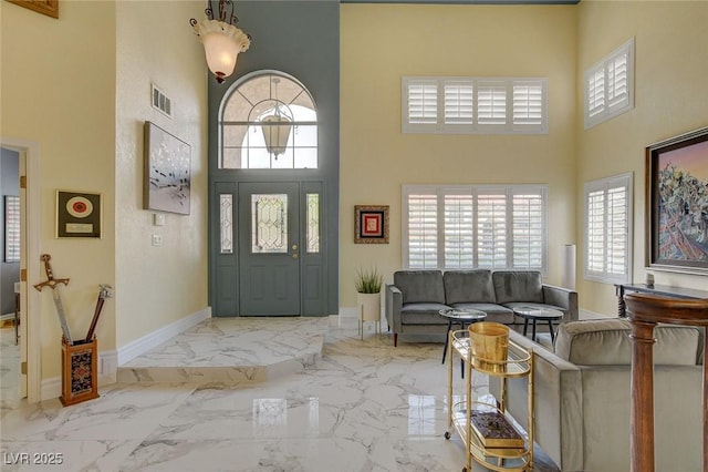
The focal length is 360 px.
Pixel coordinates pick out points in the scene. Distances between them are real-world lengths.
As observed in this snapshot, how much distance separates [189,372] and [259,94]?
4.25 m

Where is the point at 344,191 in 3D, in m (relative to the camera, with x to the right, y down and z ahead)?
(-0.16, -0.74, 5.90)

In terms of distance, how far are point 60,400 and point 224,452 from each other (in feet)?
5.84

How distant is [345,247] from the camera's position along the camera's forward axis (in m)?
5.92

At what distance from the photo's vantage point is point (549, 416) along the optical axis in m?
1.96

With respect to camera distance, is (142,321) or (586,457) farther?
(142,321)

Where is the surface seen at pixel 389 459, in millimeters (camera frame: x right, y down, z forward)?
(231, 1435, 2293)

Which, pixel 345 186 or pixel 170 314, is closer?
pixel 170 314

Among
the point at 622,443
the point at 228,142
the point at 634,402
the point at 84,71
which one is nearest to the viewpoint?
the point at 634,402

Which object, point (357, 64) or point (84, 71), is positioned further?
point (357, 64)

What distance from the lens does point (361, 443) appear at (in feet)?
8.04

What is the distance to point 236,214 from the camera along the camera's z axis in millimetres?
5598

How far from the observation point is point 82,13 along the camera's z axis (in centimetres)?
321

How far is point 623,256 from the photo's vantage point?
16.1 feet

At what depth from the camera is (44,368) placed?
3.08 meters

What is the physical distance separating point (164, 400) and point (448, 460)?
239cm

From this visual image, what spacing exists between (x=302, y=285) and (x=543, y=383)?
159 inches

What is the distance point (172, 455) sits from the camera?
2.31 m

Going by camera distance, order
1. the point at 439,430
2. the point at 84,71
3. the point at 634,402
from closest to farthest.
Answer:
the point at 634,402, the point at 439,430, the point at 84,71

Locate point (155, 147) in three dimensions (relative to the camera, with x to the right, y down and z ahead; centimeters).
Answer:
(-222, -98, 398)

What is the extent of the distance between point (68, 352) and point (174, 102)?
3061mm

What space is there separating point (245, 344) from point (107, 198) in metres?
2.08

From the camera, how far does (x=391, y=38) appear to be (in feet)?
19.3
